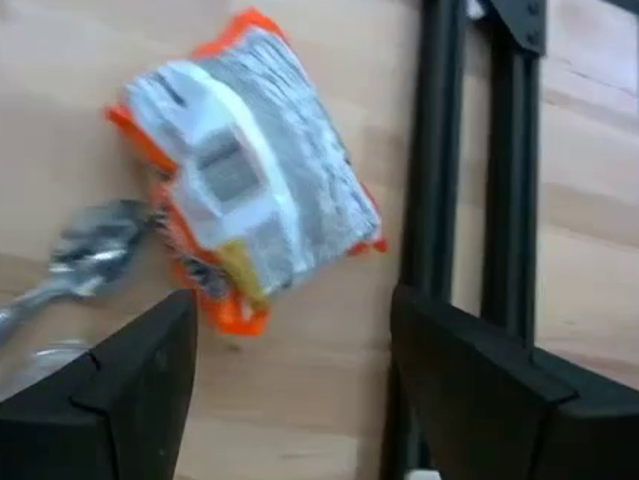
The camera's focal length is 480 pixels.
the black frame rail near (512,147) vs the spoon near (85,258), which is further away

the black frame rail

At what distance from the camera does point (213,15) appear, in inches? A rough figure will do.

roughly 10 inches

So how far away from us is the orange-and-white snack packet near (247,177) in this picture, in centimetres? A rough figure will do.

roughly 20 centimetres

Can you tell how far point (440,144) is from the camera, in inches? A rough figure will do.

roughly 11 inches

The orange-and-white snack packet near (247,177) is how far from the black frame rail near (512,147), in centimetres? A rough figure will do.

roughly 17 centimetres

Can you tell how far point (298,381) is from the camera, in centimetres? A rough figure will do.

roughly 24 centimetres

